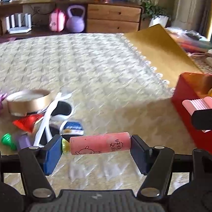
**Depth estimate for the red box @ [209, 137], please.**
about 24 centimeters

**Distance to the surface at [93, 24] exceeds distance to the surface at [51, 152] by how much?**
about 149 centimeters

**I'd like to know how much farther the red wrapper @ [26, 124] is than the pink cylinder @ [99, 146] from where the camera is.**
about 11 centimeters

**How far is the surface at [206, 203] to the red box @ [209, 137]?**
about 23 centimeters

